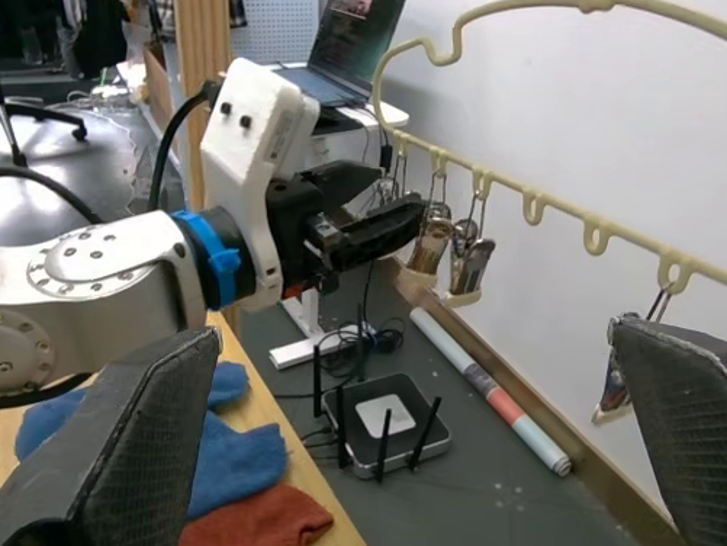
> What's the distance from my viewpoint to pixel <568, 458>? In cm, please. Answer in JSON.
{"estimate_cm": 114.1}
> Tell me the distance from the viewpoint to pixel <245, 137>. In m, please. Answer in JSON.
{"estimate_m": 0.247}
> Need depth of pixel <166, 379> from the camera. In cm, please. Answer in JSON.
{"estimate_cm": 8.2}
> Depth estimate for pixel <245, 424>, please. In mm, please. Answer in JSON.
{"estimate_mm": 473}
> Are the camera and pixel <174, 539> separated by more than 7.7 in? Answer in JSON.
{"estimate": false}
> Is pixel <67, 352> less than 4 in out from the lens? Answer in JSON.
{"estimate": false}
